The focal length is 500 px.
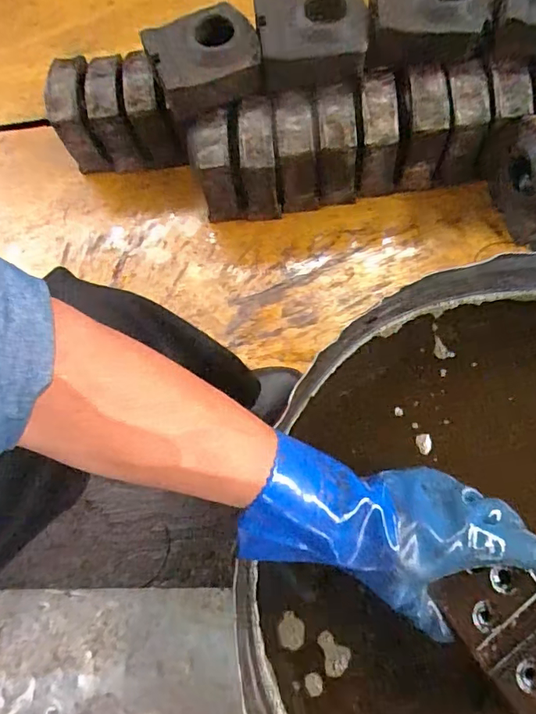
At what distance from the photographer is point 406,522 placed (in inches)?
14.84

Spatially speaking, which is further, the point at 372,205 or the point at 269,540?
the point at 372,205

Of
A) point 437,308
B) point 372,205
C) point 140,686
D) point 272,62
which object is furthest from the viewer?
point 372,205

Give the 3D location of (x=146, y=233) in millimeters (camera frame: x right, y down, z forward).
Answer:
(-256, -261, 1058)

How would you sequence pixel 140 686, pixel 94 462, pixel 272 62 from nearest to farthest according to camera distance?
pixel 94 462, pixel 140 686, pixel 272 62

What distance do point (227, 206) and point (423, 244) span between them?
39.3 centimetres

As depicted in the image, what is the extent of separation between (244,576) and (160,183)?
847mm

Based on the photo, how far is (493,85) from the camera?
85.8 cm

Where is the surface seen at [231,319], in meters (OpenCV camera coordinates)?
(-0.069, -0.071, 0.960)

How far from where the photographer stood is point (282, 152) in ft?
2.866

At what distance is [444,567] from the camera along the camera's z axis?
1.219 feet

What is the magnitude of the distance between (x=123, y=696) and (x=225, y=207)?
857 mm

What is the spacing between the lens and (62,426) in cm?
29.9

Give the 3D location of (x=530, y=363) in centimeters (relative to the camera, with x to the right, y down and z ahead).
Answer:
(30.8, 0.8, 59.1)

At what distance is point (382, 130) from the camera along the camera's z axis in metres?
0.852

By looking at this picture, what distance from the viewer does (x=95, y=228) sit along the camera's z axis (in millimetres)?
1098

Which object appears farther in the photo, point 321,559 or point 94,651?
point 94,651

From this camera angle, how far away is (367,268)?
3.188 feet

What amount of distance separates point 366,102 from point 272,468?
0.741m

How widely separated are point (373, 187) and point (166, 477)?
0.815 metres

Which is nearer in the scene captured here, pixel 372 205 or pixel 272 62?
pixel 272 62

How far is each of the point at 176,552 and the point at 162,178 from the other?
2.424 ft

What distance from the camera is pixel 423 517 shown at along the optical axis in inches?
15.09
